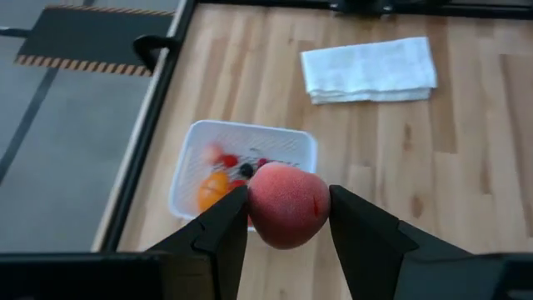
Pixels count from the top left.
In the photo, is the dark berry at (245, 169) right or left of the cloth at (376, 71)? Left
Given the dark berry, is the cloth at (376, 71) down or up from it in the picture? Up
